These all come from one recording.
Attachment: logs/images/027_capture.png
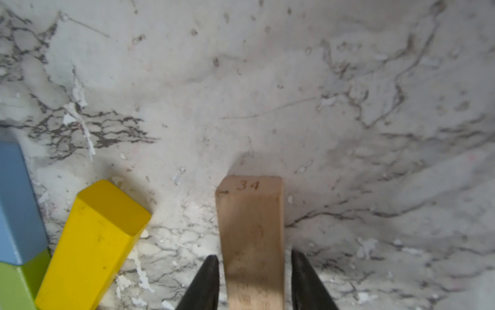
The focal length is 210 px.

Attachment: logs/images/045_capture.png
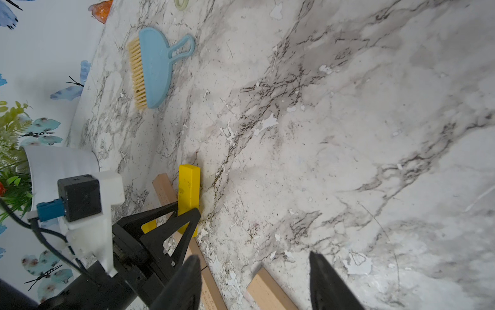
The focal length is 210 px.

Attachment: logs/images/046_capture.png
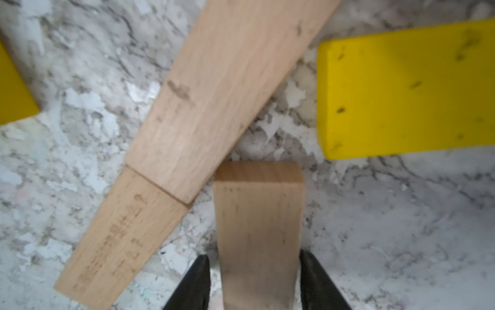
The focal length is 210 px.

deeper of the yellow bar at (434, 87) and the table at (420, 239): the table
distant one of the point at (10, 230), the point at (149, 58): the point at (10, 230)
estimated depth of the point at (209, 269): 98 mm
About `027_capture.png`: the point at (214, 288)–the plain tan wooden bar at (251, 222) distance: 35 mm
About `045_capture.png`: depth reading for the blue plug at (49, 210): 175 mm
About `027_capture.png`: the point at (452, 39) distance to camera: 61 mm
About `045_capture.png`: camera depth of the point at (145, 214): 259 mm
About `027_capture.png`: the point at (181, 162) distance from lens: 93 mm
